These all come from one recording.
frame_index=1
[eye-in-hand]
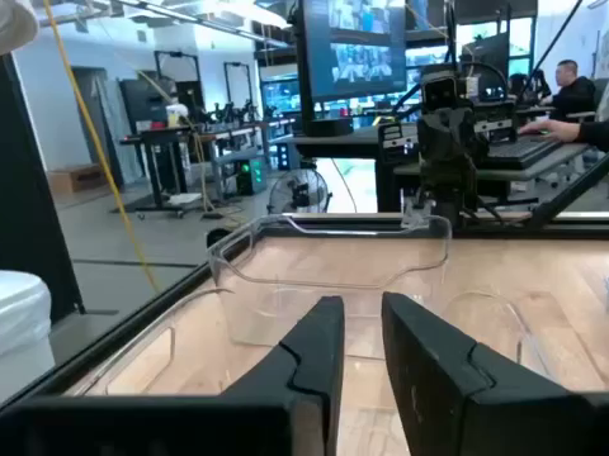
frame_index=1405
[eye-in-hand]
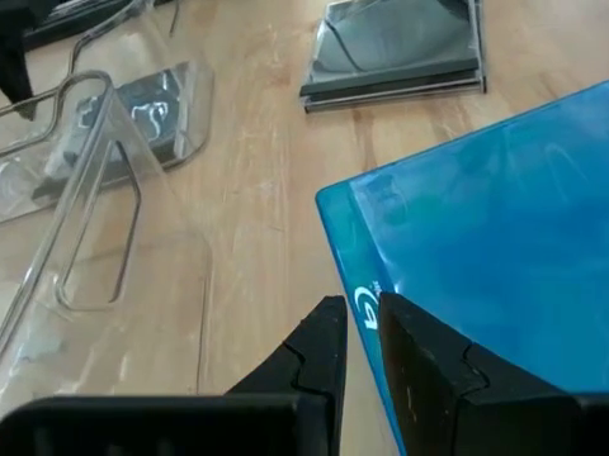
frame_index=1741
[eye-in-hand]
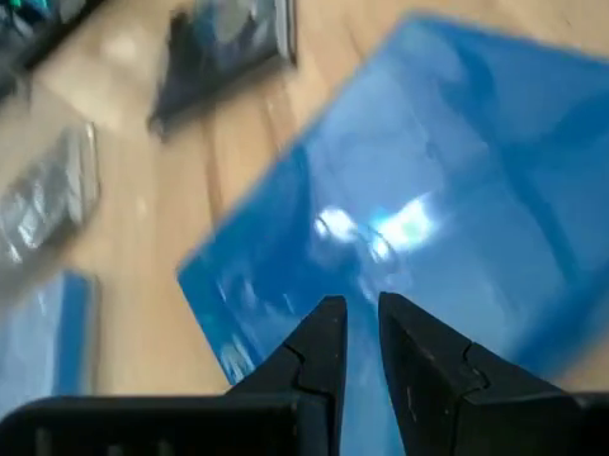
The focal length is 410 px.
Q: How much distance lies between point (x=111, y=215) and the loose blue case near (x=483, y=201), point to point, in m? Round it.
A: 0.3 meters
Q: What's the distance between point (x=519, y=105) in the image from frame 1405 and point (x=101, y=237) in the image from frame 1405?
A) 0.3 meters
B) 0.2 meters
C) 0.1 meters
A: A
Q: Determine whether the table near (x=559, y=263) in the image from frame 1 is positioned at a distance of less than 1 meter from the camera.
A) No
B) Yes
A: B
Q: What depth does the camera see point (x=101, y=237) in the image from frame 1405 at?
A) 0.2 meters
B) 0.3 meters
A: B
